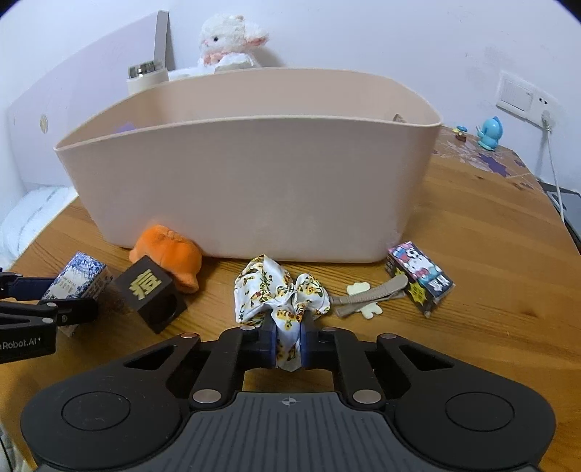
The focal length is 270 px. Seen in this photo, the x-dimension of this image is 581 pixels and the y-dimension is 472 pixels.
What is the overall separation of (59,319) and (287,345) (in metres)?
0.15

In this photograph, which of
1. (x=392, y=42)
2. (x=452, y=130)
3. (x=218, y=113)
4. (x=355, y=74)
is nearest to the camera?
(x=355, y=74)

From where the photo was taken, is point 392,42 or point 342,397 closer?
point 342,397

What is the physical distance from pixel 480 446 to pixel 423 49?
2.003 feet

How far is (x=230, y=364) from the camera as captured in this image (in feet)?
0.23

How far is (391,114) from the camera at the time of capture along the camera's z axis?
233 mm

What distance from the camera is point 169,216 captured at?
172mm

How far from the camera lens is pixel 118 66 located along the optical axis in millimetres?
505

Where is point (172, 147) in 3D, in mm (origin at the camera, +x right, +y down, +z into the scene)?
(-62, -58, 130)

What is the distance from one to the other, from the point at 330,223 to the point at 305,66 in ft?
1.66

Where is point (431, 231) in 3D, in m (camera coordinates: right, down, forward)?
(0.138, -0.022, 0.235)

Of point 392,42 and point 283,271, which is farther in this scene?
point 392,42

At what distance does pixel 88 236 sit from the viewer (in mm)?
248

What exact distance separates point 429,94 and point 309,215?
0.50 m

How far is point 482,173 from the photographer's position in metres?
0.33

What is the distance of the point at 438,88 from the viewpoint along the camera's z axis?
421 mm

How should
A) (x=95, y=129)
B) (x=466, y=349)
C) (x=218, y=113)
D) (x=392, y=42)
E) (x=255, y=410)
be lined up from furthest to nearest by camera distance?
(x=392, y=42)
(x=218, y=113)
(x=95, y=129)
(x=466, y=349)
(x=255, y=410)

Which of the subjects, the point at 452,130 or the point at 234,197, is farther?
the point at 452,130

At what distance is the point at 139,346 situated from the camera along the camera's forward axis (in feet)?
0.53

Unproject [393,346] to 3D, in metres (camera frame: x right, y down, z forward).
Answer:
(0.035, 0.030, 0.080)

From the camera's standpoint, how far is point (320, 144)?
125 millimetres

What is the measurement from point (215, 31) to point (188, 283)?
508 mm

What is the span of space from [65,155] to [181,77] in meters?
0.36
